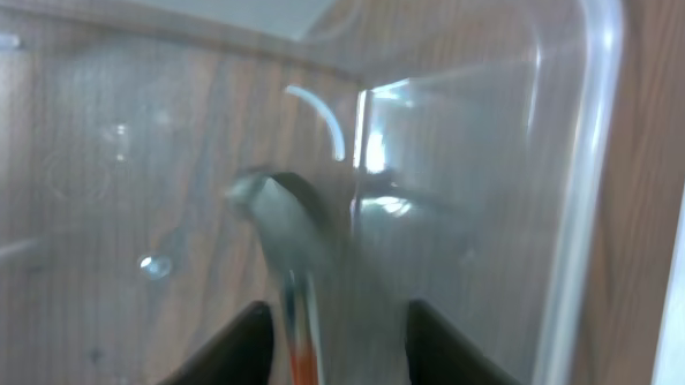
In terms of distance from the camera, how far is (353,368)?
0.18 metres

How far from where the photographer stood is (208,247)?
5.93 inches

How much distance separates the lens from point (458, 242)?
201mm

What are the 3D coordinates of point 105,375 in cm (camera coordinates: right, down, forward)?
(-9.2, 7.1, 14.1)

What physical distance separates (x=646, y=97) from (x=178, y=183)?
28.8 centimetres

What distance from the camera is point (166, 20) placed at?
13.6 centimetres

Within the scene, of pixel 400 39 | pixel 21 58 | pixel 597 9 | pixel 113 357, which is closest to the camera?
pixel 21 58

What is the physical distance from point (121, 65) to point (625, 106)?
0.28 metres

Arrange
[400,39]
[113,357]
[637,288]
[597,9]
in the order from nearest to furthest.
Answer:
[113,357], [400,39], [597,9], [637,288]

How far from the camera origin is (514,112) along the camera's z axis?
20.7cm

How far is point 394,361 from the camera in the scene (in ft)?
0.64

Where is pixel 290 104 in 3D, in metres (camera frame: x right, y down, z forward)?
(-0.022, -0.037, 0.157)

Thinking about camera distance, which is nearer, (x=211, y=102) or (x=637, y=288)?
(x=211, y=102)

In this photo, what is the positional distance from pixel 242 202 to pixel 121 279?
0.05 metres

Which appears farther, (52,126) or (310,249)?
(310,249)

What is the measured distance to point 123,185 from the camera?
0.447 ft

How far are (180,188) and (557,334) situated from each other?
0.24 meters

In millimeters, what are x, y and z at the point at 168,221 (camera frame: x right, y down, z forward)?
(-68, 12, 144)

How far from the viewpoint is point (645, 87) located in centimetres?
24.6

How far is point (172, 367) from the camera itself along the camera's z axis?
0.15 meters

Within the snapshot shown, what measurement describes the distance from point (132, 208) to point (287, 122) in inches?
2.72

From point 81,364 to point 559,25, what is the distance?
11.02 inches
